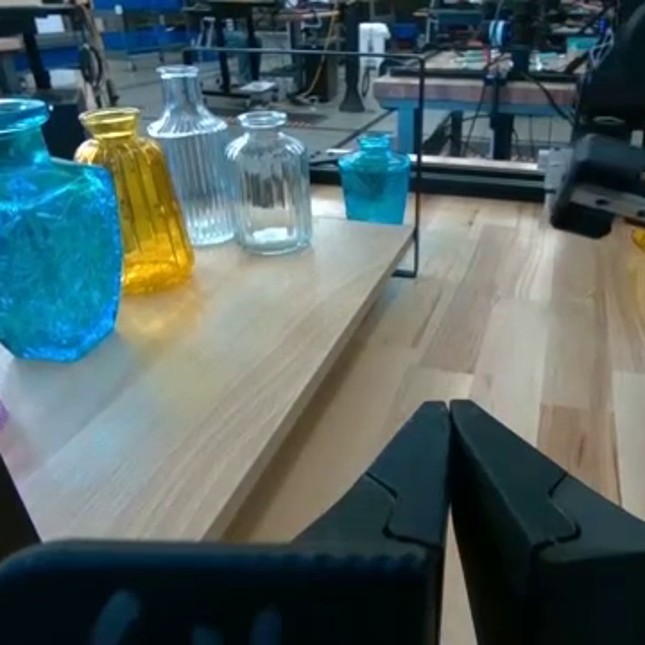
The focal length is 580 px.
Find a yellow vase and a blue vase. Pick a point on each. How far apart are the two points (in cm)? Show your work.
Yellow vase: at (154, 239), depth ≈ 37.5 cm
Blue vase: at (15, 217), depth ≈ 25.6 cm
Gap in the image plane ≈ 1.5 cm
Depth gap = 37.5 - 25.6 = 11.9 cm
Straight-line distance = √(gap in the image plane² + depth gap²) = √(1.5² + 11.9²) = 12.0 cm
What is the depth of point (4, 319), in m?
0.288
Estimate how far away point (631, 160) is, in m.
0.257
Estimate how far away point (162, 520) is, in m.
0.219
